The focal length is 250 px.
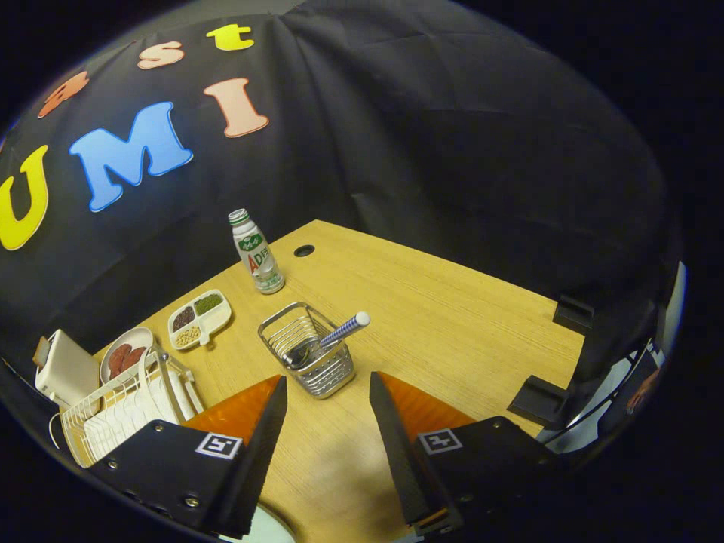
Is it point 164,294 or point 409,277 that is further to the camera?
point 164,294

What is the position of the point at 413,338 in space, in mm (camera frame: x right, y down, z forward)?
(75, 106, 332)

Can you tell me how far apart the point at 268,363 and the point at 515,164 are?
78.5cm

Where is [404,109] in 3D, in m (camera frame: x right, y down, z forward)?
(0.160, -0.595, 0.623)

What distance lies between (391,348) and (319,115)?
969 mm

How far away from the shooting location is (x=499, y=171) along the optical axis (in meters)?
0.575

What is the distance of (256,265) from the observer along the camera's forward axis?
42.6 centimetres

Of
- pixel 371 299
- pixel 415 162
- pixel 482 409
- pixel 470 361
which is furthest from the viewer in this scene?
pixel 415 162

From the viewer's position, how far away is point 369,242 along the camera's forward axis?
600 millimetres

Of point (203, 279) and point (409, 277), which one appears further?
point (203, 279)

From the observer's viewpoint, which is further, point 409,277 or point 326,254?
point 326,254

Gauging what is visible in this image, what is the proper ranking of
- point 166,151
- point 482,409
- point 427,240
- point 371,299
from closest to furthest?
point 482,409, point 371,299, point 166,151, point 427,240

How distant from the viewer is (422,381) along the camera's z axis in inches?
10.65

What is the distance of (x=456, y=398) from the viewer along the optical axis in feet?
0.785

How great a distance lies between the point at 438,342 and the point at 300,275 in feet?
1.079

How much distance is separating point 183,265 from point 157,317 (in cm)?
22.6

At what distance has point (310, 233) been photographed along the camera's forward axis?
0.717m

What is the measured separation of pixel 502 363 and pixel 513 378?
2.9cm

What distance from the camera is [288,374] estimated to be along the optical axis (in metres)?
0.302

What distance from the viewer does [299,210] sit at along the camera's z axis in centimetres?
88.8

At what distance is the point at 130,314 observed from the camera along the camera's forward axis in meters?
0.499

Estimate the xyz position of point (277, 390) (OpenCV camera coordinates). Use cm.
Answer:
(-4.6, 7.7, 11.9)

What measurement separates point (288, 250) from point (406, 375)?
0.485m
